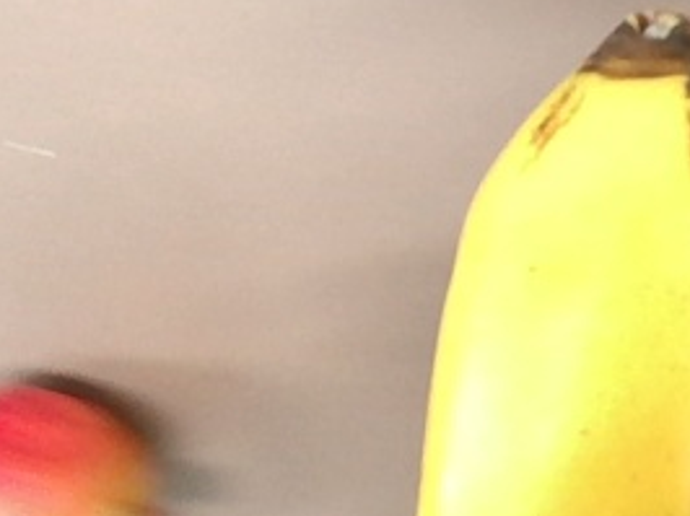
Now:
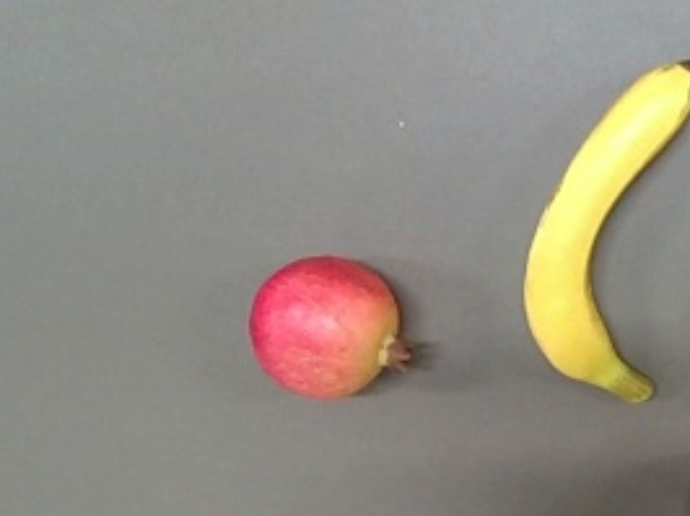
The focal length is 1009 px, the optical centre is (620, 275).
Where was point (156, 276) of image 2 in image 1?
out of view
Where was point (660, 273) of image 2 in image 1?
hidden
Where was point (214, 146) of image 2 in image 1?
out of view
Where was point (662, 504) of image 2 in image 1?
out of view
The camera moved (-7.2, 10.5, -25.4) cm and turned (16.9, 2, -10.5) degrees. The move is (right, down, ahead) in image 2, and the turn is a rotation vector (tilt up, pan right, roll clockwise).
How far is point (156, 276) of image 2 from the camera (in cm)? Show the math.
Same point in image 1: out of view, so can't triangulate
Depth by eye ≈ 58.8 cm
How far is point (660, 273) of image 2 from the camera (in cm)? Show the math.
Same point in image 1: hidden, so can't triangulate
Depth by eye ≈ 56.8 cm
